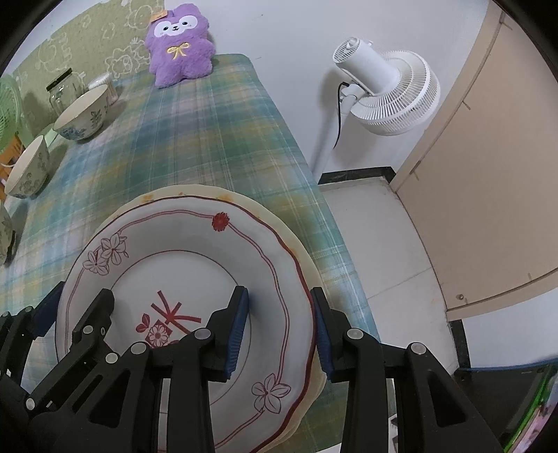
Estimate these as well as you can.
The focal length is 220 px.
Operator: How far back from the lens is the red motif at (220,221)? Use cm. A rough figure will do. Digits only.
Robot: 13
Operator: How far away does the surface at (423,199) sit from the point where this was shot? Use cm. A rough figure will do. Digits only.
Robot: 94
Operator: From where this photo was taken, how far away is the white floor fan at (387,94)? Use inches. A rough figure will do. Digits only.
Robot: 15
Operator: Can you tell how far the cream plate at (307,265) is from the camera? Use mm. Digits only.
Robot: 117
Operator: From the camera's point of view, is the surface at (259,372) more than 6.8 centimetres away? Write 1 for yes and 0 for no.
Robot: 1
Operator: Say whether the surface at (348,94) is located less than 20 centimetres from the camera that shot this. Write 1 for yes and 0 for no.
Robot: 0
